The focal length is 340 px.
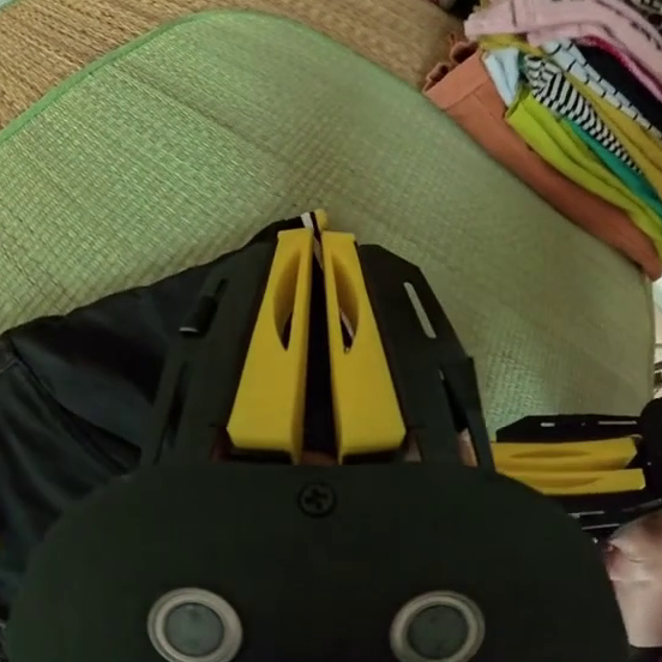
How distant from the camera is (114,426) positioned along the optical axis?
22.4 centimetres

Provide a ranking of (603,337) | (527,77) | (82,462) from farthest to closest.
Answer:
(603,337)
(527,77)
(82,462)

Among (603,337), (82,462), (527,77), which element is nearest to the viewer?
(82,462)

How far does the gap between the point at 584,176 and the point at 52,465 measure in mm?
725

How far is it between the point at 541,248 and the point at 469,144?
7.67 inches

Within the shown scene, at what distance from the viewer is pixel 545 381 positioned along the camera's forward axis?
383 mm

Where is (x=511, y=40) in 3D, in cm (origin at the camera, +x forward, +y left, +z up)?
(29.3, -25.1, 36.1)

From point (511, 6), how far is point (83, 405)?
25.23 inches

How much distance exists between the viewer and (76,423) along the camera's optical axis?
0.706 feet

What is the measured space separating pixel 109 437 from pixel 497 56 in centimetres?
61.6

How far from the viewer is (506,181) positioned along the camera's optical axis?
450 mm

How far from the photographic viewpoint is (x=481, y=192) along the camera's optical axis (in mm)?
425

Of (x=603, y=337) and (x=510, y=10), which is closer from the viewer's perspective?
(x=510, y=10)

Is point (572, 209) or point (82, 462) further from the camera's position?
point (572, 209)

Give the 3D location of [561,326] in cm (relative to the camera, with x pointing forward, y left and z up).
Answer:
(41.3, -31.9, -1.1)

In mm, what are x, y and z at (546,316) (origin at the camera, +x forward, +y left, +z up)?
(408, -290, 6)

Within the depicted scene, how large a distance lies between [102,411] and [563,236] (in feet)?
2.089

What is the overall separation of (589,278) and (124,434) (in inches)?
25.16

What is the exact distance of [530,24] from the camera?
251mm

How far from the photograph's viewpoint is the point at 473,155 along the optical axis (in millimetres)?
439

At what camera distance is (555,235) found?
0.457m

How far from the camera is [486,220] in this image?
415 mm

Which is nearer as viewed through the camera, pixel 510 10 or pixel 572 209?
pixel 510 10
